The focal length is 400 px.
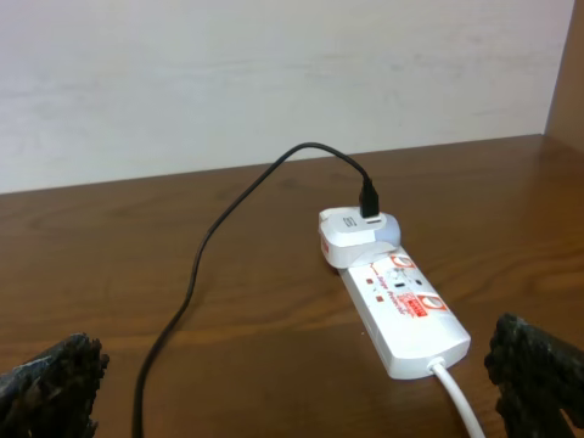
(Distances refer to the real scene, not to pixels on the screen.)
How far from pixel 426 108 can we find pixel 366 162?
0.436 ft

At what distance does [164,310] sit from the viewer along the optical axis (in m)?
0.348

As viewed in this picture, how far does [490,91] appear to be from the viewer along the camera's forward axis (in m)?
0.637

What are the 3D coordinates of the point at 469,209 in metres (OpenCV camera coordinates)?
(0.213, -0.011, 0.480)

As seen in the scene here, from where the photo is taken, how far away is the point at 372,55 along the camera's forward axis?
0.573 metres

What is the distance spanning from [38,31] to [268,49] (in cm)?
29.2

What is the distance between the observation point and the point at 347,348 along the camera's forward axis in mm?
305

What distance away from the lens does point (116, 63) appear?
0.515m

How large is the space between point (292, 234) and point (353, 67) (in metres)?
0.285

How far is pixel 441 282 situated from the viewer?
368mm

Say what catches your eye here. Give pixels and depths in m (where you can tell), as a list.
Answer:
- socket strip (402, 308): 0.305 m
- black cable (253, 186)

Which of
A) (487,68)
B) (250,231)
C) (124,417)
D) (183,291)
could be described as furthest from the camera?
(487,68)

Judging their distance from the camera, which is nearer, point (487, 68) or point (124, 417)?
point (124, 417)

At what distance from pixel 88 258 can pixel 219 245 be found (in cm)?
14.2

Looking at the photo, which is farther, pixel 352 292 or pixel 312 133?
pixel 312 133

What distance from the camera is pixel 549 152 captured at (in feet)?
2.039

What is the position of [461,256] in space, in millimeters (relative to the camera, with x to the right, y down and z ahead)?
(171, 37, 402)

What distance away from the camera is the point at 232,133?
592 mm
